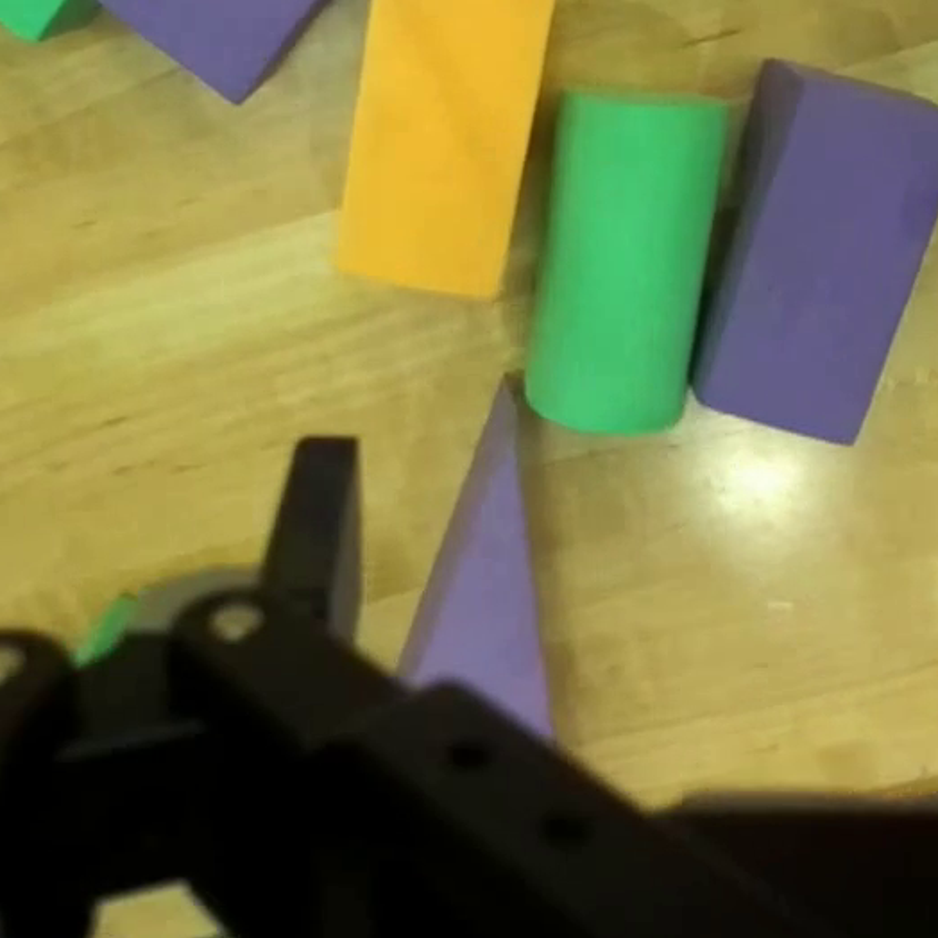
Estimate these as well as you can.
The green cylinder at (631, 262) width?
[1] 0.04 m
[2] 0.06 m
[1] 0.04 m
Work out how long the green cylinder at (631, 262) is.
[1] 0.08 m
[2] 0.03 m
[1] 0.08 m
